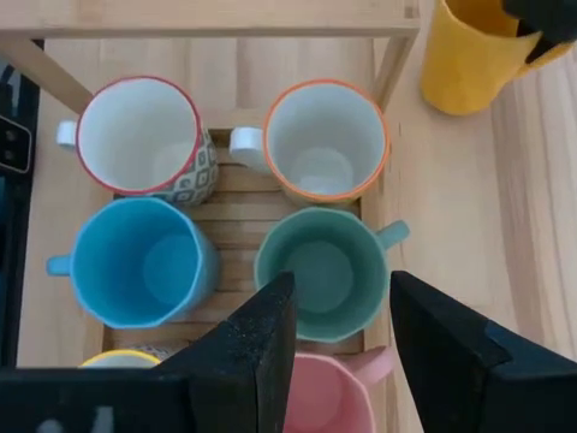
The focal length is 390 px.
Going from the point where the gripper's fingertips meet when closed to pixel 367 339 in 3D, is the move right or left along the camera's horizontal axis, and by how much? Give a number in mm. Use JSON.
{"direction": "right", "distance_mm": 52}

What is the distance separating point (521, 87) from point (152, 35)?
34.7 centimetres

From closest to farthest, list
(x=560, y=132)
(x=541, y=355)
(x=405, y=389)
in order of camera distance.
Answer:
(x=541, y=355), (x=405, y=389), (x=560, y=132)

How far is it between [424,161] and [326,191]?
0.101 meters

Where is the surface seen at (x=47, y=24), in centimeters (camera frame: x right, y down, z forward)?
(-13.1, -10.4, 22.0)

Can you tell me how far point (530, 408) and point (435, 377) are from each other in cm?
2.9

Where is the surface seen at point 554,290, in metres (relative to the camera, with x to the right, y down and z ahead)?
(0.246, 0.068, 0.344)

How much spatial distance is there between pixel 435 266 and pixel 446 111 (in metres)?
0.147

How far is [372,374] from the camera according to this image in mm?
259

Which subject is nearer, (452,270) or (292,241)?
(292,241)

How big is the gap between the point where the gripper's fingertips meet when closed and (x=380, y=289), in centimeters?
15.7

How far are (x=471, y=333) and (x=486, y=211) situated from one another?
13.05 inches

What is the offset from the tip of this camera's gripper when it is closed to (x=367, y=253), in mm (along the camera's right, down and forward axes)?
(42, 8, 180)

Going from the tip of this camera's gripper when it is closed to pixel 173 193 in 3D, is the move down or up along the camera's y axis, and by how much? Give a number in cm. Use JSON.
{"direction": "up", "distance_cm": 3.6}

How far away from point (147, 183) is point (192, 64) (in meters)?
0.132

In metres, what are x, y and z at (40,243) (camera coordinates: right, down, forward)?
(-0.229, 0.025, 0.373)

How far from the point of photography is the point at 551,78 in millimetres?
379

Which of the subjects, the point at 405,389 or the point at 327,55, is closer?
the point at 405,389

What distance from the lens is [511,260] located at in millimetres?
351

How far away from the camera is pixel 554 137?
0.368m

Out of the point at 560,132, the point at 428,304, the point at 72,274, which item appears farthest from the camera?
the point at 560,132

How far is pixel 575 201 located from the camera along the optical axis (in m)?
0.357

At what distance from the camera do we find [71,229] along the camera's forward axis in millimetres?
374

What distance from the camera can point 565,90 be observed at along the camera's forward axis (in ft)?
1.233

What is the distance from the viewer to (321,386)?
330mm

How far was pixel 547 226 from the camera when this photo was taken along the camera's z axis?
0.354 meters

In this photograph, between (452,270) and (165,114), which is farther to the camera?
(452,270)
